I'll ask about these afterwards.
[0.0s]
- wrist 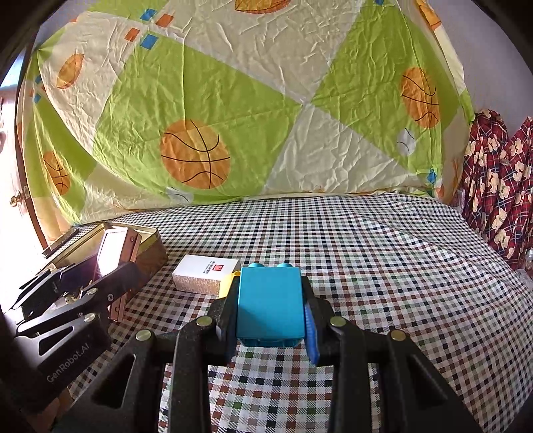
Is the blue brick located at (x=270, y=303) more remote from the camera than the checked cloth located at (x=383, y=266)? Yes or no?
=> no
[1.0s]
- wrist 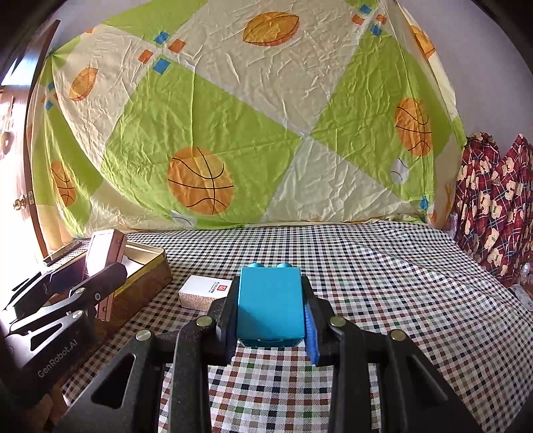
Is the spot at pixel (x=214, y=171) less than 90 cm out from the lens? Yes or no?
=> yes
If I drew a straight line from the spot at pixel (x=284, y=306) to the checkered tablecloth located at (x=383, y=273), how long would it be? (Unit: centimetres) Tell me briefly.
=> Best guess: 26.3 cm.
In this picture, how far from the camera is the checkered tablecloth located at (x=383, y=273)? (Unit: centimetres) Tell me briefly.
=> 28.3 cm from the camera.
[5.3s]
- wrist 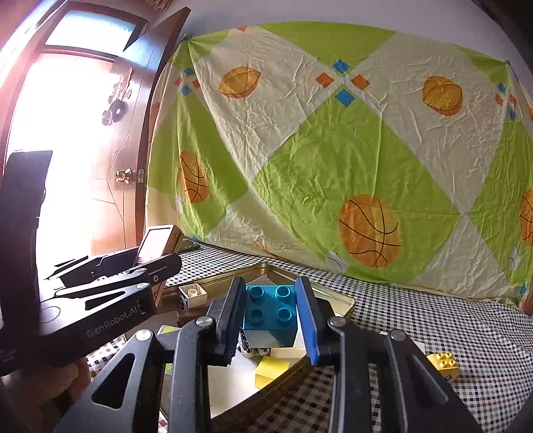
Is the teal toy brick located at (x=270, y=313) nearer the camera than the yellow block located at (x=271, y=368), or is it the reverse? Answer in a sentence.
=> It looks like the teal toy brick is nearer.
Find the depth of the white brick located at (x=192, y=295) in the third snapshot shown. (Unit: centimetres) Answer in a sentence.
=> Its depth is about 25.8 cm.
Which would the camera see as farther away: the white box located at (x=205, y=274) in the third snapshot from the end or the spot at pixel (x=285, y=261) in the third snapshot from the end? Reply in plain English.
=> The spot at pixel (x=285, y=261) in the third snapshot from the end.
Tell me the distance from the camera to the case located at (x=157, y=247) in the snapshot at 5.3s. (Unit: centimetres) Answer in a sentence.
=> It's about 16.2 cm away.
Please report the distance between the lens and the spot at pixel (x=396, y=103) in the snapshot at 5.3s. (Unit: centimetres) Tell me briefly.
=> Around 33.6 cm.
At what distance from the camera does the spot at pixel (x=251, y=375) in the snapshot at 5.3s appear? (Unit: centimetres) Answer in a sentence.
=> The camera is 17.9 cm from the spot at pixel (x=251, y=375) in the snapshot at 5.3s.
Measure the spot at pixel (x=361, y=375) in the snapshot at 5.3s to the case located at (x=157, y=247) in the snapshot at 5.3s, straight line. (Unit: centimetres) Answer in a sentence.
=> It's about 17.5 cm.
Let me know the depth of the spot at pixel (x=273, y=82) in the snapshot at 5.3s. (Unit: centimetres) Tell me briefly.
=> Somewhere near 43.9 cm.
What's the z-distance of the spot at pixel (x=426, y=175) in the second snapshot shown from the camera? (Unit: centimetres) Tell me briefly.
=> Estimated at 40.9 cm.
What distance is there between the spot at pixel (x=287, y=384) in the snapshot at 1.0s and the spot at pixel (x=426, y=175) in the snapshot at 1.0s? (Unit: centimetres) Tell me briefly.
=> roughly 55.6 cm
